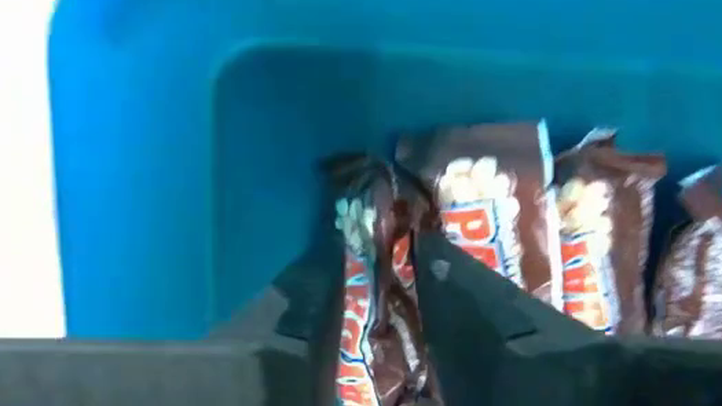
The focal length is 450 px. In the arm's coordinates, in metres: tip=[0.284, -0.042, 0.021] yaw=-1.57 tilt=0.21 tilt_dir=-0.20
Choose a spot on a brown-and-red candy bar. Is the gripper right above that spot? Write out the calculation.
Brown-and-red candy bar: pixel (370, 234)
Where the gripper would land: (383, 249)
Gap right in the image ≈ -0.004 m
Gap up in the image ≈ 0.004 m
Image right, in the arm's axes = (cos(yaw), sin(yaw)) = (cos(-1.57), sin(-1.57)) = (0.001, -1.000)
Image up, in the arm's axes = (-sin(yaw), cos(yaw)) = (1.000, 0.001)
Move = gap right × image right + gap up × image up = -0.004 × (0.001, -1.000) + 0.004 × (1.000, 0.001) = (0.004, 0.004) m
Target = tip + move = (0.284, -0.042) + (0.004, 0.004) = (0.288, -0.038) m
Length of the move = √(0.004² + 0.004²) = 0.006 m
Lined up (within 0.02 m)? 0.006 < 0.02, so yes
